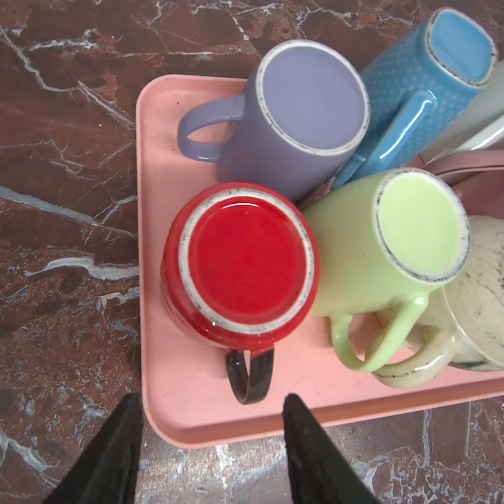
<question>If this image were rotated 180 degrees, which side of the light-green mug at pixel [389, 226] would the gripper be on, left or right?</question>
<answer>right</answer>
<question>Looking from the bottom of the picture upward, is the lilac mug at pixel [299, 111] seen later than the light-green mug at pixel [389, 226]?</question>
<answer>yes</answer>
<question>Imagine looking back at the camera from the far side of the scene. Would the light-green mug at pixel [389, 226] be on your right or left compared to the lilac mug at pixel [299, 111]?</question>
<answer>left</answer>
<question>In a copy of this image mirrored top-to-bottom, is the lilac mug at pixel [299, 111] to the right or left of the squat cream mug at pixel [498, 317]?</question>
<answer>left</answer>
